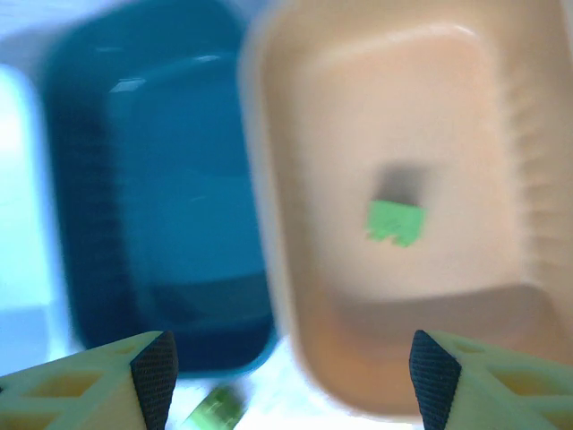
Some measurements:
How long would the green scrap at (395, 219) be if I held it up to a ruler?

3.2 cm

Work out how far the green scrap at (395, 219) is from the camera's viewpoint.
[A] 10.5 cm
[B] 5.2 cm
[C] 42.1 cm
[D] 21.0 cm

D

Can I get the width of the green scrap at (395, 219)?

2.0 cm

